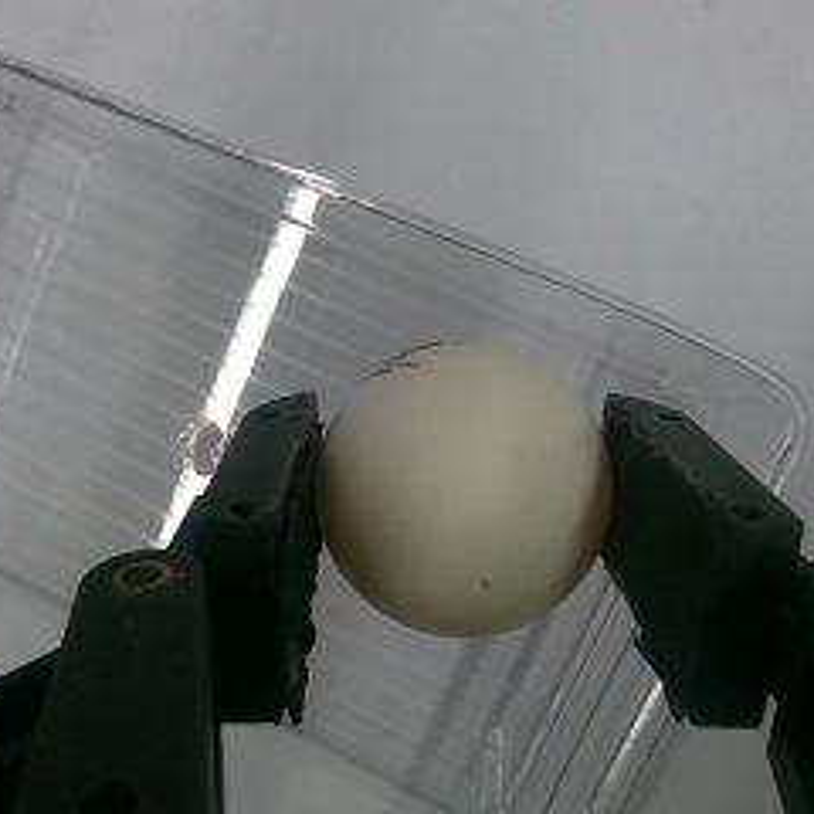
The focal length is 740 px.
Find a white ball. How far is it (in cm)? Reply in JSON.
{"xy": [462, 476], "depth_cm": 8.0}
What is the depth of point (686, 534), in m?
0.075
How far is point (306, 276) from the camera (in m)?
0.232
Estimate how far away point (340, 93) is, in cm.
22.8
